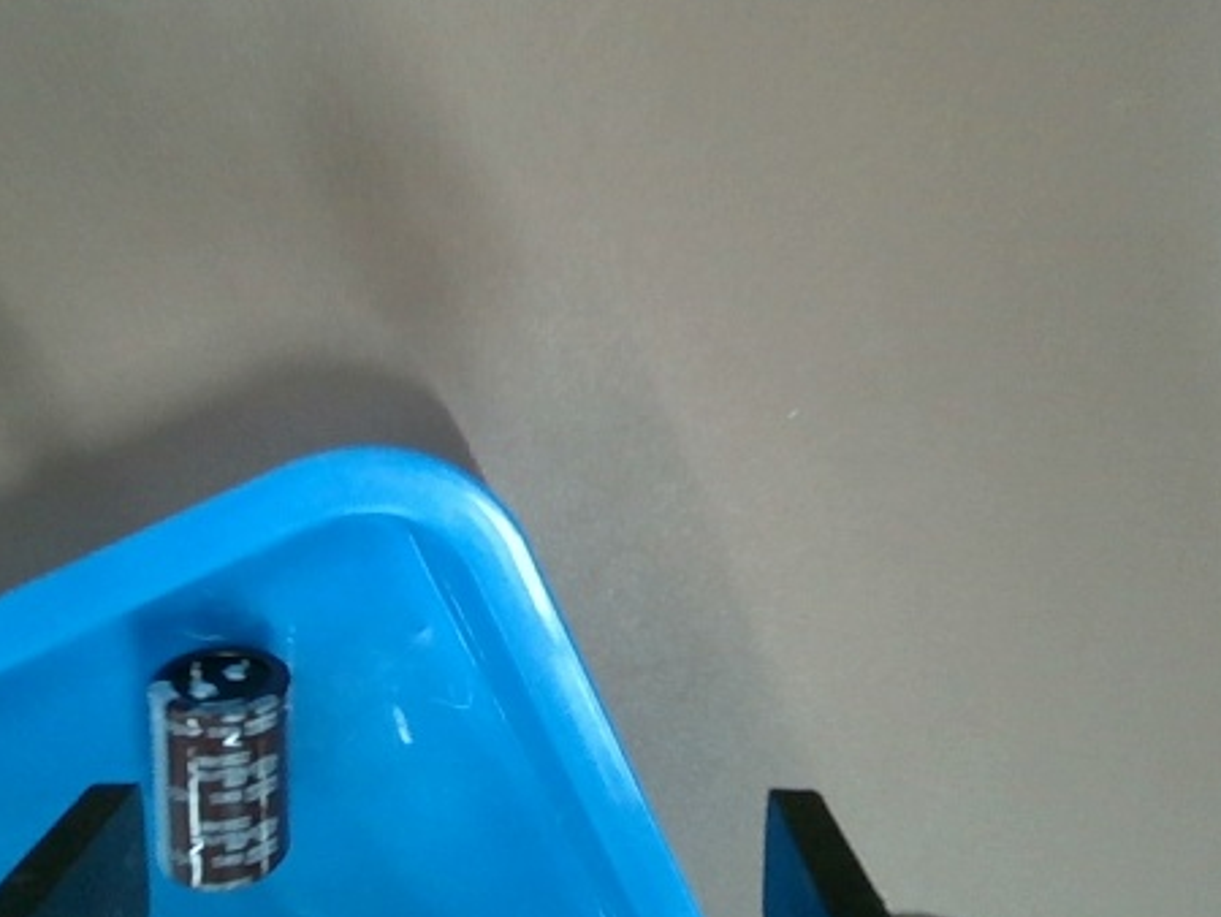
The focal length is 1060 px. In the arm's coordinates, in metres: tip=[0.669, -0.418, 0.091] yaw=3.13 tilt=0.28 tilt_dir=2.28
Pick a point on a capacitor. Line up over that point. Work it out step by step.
Capacitor: pixel (221, 771)
Going straight down, the gripper lands at: (404, 598)
Error right in the image: about -0.043 m
Error up in the image: about -0.024 m
Image right, in the arm's axes = (cos(yaw), sin(yaw)) = (cos(3.13), sin(3.13)) = (-1.000, 0.012)
Image up, in the arm's axes = (-sin(yaw), cos(yaw)) = (-0.012, -1.000)
Move = error right * image right + error up * image up = -0.043 * (-1.000, 0.012) + (-0.024) * (-0.012, -1.000) = (0.043, 0.023) m
Goal = tip + move = (0.669, -0.418) + (0.043, 0.023) = (0.712, -0.395) m
Distance to move = sqrt(0.043^2 + 0.023^2) = 0.049 m
Lined up already (within 0.02 m)? 0.049 >= 0.02, so no
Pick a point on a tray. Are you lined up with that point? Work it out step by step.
Tray: pixel (554, 614)
Going straight down, the gripper lands at: (404, 598)
Error right in the image: about 0.030 m
Error up in the image: about 0.006 m
Image right, in the arm's axes = (cos(yaw), sin(yaw)) = (cos(3.13), sin(3.13)) = (-1.000, 0.012)
Image up, in the arm's axes = (-sin(yaw), cos(yaw)) = (-0.012, -1.000)
Move = error right * image right + error up * image up = 0.030 * (-1.000, 0.012) + 0.006 * (-0.012, -1.000) = (-0.030, -0.006) m
Goal = tip + move = (0.669, -0.418) + (-0.030, -0.006) = (0.639, -0.424) m
Distance to move = sqrt((-0.030)^2 + (-0.006)^2) = 0.031 m
Lined up (within 0.02 m)? 0.031 >= 0.02, so no
